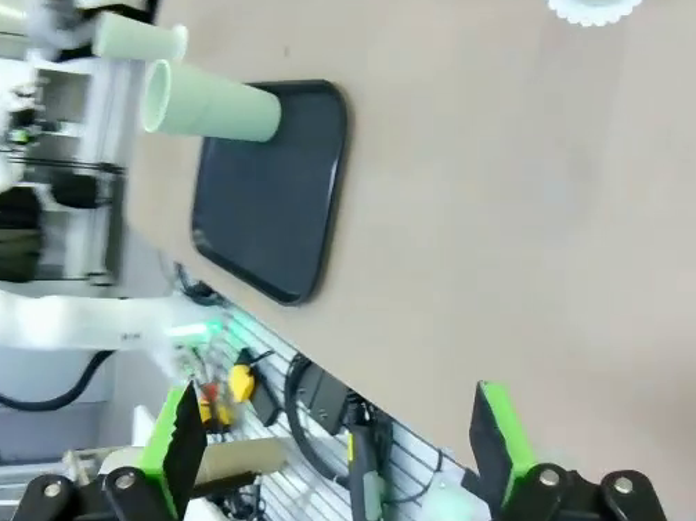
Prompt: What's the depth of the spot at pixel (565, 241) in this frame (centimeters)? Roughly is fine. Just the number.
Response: 35

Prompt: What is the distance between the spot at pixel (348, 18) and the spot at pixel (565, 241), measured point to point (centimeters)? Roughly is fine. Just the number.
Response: 36

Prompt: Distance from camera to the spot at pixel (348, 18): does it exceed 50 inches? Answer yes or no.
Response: no

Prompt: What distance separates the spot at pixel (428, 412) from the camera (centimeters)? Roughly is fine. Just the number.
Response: 43

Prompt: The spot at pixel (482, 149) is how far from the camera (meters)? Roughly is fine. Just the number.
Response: 0.40

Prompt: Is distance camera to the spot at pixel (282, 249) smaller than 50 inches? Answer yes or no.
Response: yes

